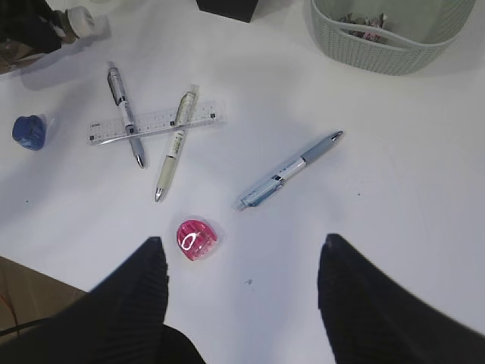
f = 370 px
Question: Am I right that the pink sharpener is wider than 1.9 cm? Reply YES or NO.
Answer: YES

Question: Any idea how far the pink sharpener near column 197, row 240 is from the blue-grey pen near column 289, row 171? (in centimeters) Answer in a sentence.
Answer: The estimated distance from the blue-grey pen to the pink sharpener is 12.6 cm.

